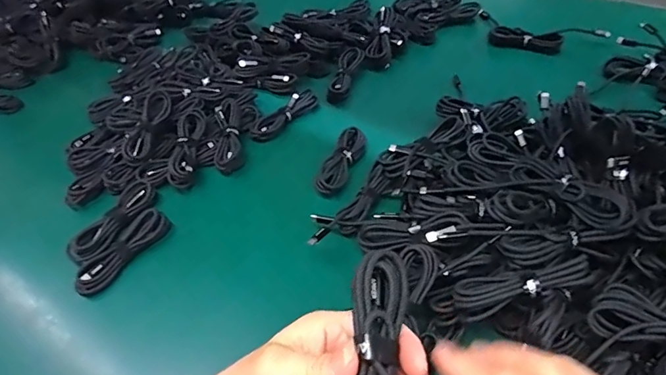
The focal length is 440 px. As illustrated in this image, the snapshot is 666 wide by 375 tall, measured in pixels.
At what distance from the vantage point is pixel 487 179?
1.527 ft

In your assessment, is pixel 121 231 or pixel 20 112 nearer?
pixel 121 231

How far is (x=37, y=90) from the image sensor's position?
756 mm

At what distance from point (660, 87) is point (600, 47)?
0.350 ft

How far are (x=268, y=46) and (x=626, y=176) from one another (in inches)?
20.71

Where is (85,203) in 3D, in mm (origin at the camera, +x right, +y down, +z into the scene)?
(-302, 20, 539)

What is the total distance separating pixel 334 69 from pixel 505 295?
0.465m

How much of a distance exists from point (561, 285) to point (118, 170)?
1.667ft

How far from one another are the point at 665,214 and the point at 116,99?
694mm

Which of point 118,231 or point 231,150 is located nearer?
point 118,231

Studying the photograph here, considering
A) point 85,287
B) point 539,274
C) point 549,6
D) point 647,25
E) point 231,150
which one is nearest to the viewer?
point 539,274

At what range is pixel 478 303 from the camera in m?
0.357

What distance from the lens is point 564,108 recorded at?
1.594 feet

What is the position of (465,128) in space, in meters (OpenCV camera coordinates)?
(0.158, -0.070, 0.526)

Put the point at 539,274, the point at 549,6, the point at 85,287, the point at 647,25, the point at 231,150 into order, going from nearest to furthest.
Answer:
1. the point at 539,274
2. the point at 85,287
3. the point at 231,150
4. the point at 647,25
5. the point at 549,6

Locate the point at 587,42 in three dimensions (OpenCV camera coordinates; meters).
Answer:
(0.377, -0.215, 0.656)

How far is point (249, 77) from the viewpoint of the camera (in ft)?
2.230

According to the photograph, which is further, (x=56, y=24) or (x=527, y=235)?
(x=56, y=24)

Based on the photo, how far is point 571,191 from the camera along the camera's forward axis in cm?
39.4

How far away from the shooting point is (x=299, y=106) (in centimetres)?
63.0

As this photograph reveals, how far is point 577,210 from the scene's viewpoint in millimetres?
385

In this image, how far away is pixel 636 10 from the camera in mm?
656

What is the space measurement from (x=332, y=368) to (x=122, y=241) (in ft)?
1.161
